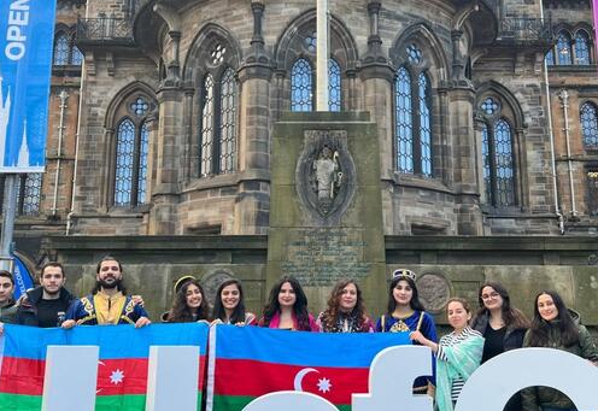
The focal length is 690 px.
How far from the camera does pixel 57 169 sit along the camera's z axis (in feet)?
97.2

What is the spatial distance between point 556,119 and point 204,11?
17.3 metres

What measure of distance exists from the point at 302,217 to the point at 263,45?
34.3ft

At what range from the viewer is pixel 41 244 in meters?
28.7

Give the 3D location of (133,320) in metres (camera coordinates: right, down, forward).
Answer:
(-1.41, 0.97, 5.98)

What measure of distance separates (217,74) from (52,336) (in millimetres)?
14718

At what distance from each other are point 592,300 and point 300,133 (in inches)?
173

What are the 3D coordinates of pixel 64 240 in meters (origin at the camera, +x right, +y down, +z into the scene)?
(-3.12, 0.46, 9.28)

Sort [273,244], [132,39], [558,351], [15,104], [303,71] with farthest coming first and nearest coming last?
[132,39], [303,71], [15,104], [273,244], [558,351]

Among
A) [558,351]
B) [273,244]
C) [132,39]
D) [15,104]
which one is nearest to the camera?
[558,351]

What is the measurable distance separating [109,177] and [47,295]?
2123 centimetres

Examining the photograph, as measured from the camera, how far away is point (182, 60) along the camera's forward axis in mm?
20270

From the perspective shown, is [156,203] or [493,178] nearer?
[156,203]

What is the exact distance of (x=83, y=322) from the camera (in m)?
5.91

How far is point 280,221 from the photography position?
9362mm

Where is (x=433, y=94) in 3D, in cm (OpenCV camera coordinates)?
(387, -320, 1966)

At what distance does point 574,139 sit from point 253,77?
1717 cm

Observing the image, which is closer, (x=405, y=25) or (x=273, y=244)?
(x=273, y=244)

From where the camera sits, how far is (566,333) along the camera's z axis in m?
5.31

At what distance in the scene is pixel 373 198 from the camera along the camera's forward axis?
30.9ft

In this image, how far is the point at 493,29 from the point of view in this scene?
2199 centimetres

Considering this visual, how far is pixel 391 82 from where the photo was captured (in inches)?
731

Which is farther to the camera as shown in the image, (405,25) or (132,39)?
(132,39)
